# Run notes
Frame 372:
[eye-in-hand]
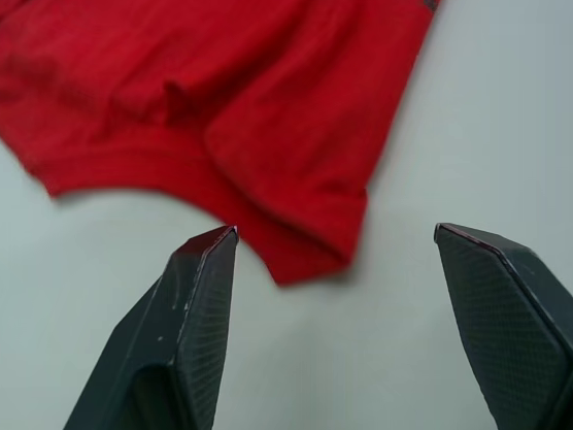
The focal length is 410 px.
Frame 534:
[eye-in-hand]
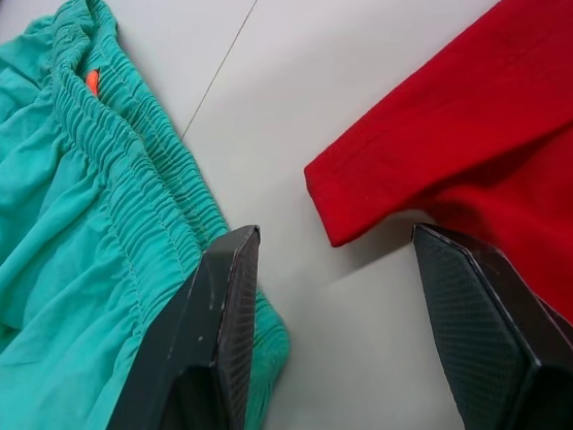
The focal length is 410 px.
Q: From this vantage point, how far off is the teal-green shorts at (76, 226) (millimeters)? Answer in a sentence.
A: Along the camera's viewing axis, the teal-green shorts at (76, 226) are 157 millimeters out.
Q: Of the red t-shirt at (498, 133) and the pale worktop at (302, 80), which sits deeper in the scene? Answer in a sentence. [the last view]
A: Of the red t-shirt at (498, 133) and the pale worktop at (302, 80), the one with the larger depth is the pale worktop.
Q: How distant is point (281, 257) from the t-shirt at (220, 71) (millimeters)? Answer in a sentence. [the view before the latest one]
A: The actual distance between the t-shirt at (220, 71) and point (281, 257) is close to 75 millimeters.
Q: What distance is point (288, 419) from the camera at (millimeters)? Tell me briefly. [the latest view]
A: The distance from the camera to point (288, 419) is 108 millimeters.
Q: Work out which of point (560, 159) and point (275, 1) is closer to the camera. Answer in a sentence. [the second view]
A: Comparing how far point (560, 159) and point (275, 1) are from the camera, the nearer is point (560, 159).
